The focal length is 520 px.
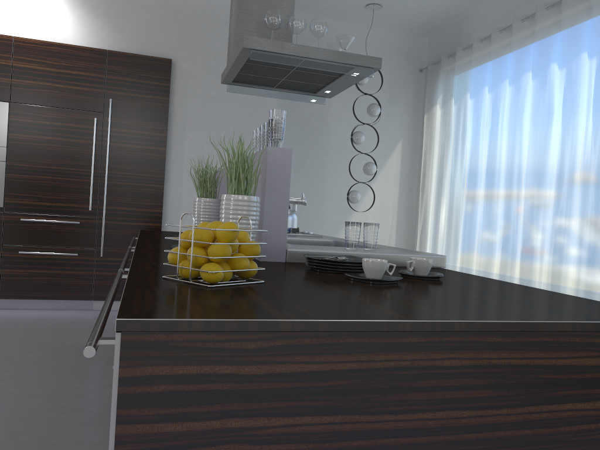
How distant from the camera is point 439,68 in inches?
256

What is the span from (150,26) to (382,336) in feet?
16.2

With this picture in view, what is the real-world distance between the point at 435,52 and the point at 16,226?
527 centimetres

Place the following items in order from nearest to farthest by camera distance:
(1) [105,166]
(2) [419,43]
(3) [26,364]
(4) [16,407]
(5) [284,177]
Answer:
1. (5) [284,177]
2. (4) [16,407]
3. (3) [26,364]
4. (1) [105,166]
5. (2) [419,43]

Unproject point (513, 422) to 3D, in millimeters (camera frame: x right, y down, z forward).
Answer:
(440, 407, 1070)

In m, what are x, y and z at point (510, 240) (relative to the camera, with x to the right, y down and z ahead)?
(2.04, 0.15, 5.03)

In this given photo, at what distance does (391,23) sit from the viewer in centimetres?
646

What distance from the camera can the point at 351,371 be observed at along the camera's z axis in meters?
0.96

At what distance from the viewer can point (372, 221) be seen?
6785mm

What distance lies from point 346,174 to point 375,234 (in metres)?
4.45

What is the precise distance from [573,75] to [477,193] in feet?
5.18

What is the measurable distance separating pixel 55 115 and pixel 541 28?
4.54 m

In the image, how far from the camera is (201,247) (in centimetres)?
131

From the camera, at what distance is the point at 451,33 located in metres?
6.38

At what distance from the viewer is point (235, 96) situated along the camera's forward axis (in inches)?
211

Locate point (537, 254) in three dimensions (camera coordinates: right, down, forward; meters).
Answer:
(2.14, 0.27, 4.70)

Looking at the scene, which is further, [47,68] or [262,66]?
[47,68]

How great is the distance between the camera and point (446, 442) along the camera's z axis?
3.36 feet

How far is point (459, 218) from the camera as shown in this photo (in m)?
5.90

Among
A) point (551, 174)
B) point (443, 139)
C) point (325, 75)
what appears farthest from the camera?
point (443, 139)

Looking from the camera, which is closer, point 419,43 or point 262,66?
point 262,66

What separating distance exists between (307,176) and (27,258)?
326cm

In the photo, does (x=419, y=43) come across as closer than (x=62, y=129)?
No
